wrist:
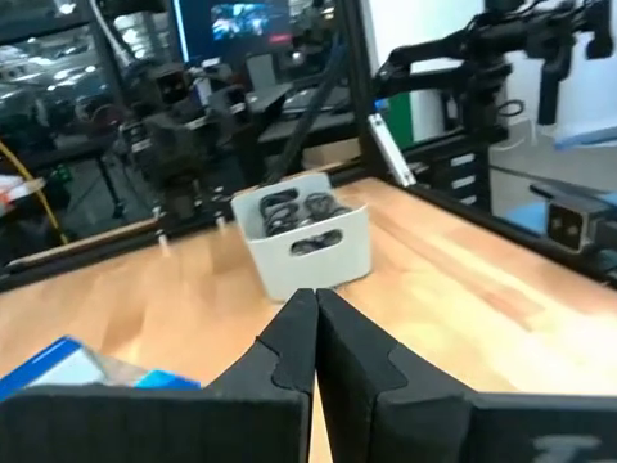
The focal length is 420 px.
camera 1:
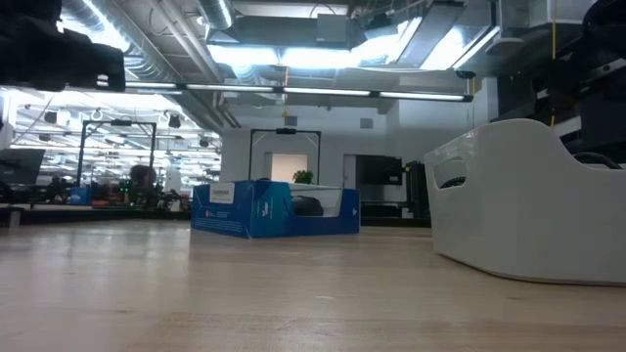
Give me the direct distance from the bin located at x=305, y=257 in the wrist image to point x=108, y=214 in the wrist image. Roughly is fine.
3.5 m
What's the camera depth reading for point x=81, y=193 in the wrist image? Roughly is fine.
3.3 m
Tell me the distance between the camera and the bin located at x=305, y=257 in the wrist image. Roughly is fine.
0.4 m
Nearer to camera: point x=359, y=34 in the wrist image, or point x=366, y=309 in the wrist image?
point x=366, y=309 in the wrist image
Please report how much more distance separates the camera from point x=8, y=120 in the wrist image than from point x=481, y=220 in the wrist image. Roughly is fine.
2.4 m
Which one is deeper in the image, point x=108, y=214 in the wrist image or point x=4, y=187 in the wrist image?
point x=108, y=214 in the wrist image
